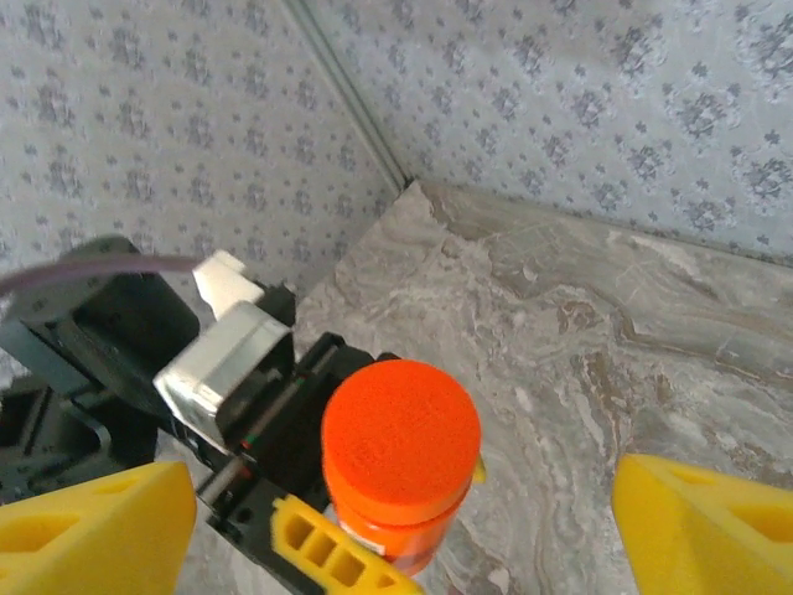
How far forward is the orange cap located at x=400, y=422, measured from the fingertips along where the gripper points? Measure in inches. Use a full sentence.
The axial distance from the jaws to the orange cap located at x=400, y=422 is 1.9 inches.
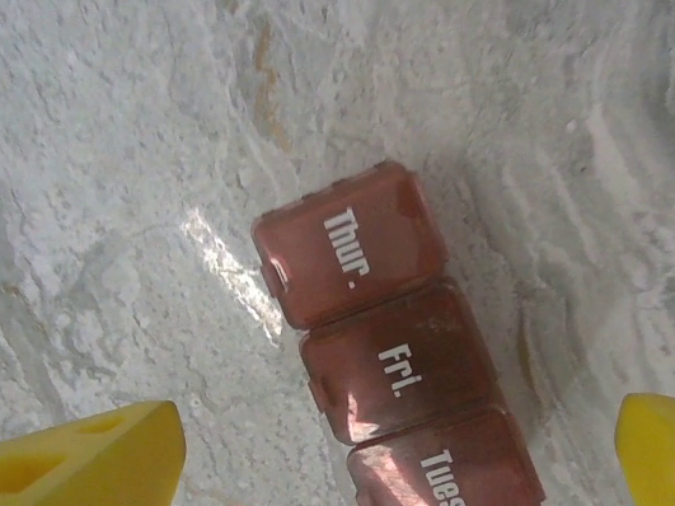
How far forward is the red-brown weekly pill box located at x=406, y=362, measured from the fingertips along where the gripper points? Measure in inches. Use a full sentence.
The axial distance from the jaws to the red-brown weekly pill box located at x=406, y=362 is 0.7 inches.
